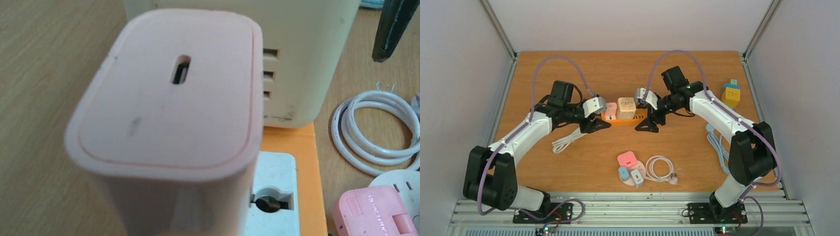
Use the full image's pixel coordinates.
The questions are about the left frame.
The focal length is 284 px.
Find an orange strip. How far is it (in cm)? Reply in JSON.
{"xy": [312, 211], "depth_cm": 7.7}
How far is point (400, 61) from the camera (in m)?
0.38
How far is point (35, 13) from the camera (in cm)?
39.4
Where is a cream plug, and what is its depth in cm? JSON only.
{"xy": [191, 110], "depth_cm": 4.5}
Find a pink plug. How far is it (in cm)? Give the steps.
Position in the image: (169, 96)
Endpoints: (73, 115), (258, 152)
Apparent size = sqrt((258 - 73)**2 + (152 - 115)**2) = 189 px
True size ~ 3.0 cm
Depth = focal length * true size / apparent size = 284 * 3.0 / 189 = 4.5 cm
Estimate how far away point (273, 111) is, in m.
0.08
